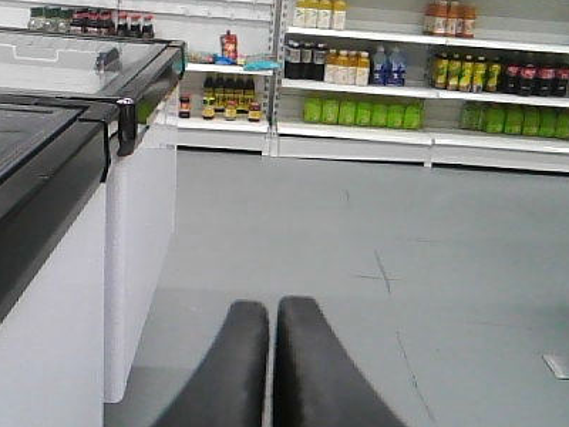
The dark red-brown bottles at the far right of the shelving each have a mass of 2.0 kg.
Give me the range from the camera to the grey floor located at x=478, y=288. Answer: Depth: 8.2 feet.
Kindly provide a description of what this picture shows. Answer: The picture shows a shop-like interior with an open grey floor, white shelves of colourful bottles along the back, a white unit with black edging on the left, and two dark, blurred gripper fingers at the bottom.
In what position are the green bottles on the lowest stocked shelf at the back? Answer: The green bottles are standing upright.
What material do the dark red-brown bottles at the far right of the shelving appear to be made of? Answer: The dark red-brown bottles appear to be made of plastic.
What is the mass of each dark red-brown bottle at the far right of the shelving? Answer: Each of those bottles has a mass of 2.0 kg.
